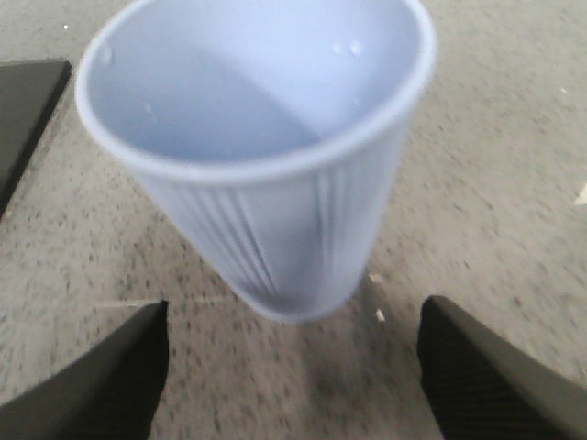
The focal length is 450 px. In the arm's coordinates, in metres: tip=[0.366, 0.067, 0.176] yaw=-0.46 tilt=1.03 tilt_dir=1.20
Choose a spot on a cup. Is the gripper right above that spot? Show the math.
Cup: at (255, 115)
Where the gripper would land: (325, 400)
Error right in the picture ≈ -0.015 m
Error up in the picture ≈ 0.092 m
Picture right, in the arm's axes = (cos(yaw), sin(yaw)) = (cos(-0.46), sin(-0.46)) = (0.896, -0.444)
Picture up, in the arm's axes = (-sin(yaw), cos(yaw)) = (0.444, 0.896)
Move = error right × picture right + error up × picture up = -0.015 × (0.896, -0.444) + 0.092 × (0.444, 0.896) = (0.027, 0.089) m
Target = tip + move = (0.366, 0.067) + (0.027, 0.089) = (0.393, 0.156) m
Length of the move = √(0.027² + 0.089²) = 0.093 m
Lined up (within 0.02 m)? 0.093 ≥ 0.02, so no
